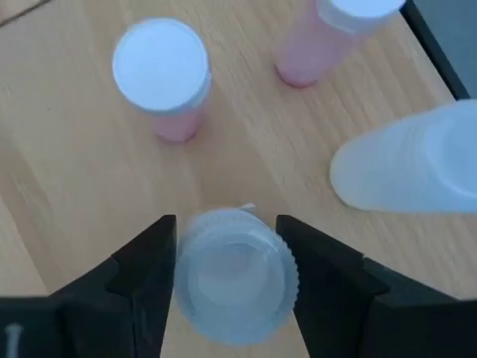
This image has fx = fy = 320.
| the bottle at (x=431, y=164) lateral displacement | 5.6cm to the right |
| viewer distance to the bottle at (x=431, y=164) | 9.0cm |
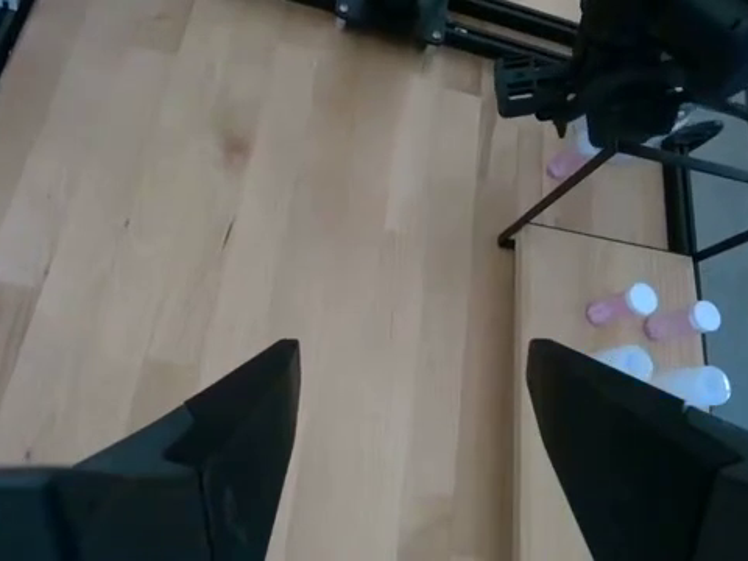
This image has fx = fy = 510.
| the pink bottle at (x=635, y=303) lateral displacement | 22.2cm to the right |
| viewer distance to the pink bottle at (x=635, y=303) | 42.1cm |
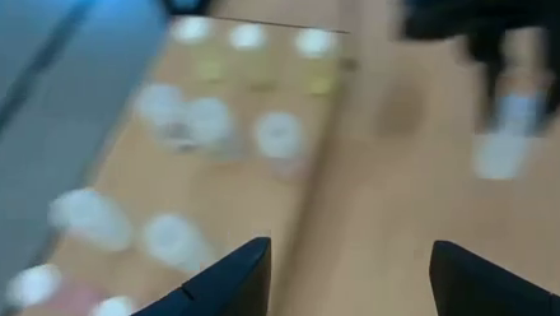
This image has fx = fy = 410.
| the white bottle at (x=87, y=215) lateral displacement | 17.7cm to the left |
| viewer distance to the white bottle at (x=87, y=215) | 29.8cm |
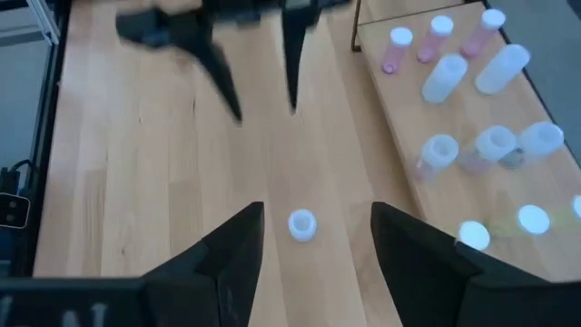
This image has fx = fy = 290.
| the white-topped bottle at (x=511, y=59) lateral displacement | 24.9cm to the right |
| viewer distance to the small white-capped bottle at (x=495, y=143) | 31.2cm |
